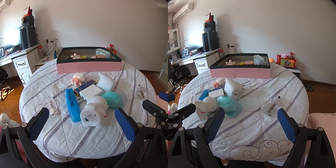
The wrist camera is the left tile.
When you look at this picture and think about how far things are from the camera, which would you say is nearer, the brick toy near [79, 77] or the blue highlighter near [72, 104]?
The blue highlighter.
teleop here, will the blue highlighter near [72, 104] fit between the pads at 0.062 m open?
Yes.
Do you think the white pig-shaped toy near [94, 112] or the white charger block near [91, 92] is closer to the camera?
The white pig-shaped toy.
